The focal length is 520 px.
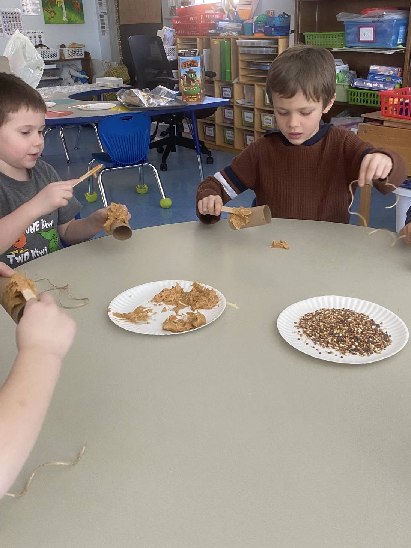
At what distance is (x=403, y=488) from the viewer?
59 cm

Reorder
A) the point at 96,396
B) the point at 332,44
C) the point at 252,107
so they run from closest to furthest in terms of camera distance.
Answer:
the point at 96,396, the point at 332,44, the point at 252,107

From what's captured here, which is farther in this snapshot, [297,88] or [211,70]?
[211,70]

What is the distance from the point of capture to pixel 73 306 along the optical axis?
1050 millimetres

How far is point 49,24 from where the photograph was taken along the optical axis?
716cm

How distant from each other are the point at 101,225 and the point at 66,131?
19.8ft

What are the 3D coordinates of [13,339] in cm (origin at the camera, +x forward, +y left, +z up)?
(94, 34, -12)

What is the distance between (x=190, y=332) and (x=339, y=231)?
641 millimetres

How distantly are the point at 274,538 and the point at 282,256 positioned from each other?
78cm

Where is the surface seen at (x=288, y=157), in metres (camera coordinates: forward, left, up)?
(1.66, -0.27, 0.37)

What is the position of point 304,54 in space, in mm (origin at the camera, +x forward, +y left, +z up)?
(1530, -289, 643)

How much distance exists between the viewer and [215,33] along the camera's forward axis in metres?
5.04

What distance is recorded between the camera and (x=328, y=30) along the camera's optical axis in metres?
4.25

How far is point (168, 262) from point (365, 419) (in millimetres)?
663

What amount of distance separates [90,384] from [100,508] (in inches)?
9.5

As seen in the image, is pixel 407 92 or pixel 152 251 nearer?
pixel 152 251

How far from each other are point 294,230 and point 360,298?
0.43m

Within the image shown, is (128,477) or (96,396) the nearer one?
(128,477)

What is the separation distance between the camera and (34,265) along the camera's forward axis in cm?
123

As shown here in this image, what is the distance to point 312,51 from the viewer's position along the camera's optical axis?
156cm

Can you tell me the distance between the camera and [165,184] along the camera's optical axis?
4.51 meters

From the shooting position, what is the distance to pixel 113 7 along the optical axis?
7.09 meters

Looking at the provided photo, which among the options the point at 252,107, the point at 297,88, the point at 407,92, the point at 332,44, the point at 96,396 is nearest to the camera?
the point at 96,396
